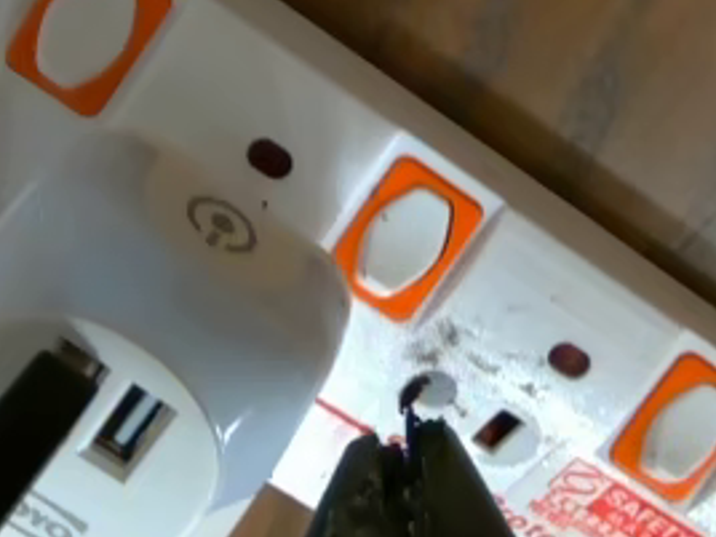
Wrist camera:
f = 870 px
Input: i need the depth for the white adapter at [126, 351]
Give it in cm. Answer 'can't see it' if you can't see it.
Output: about 10.0 centimeters
Input: I'd like the distance from the camera to the spot at pixel [241, 434]. Give it in cm.
Output: about 10.6 centimeters
Input: Depth reading at the socket at [324, 166]? Give it in cm. Answer 'can't see it' if you can't see it.
Output: about 12.5 centimeters
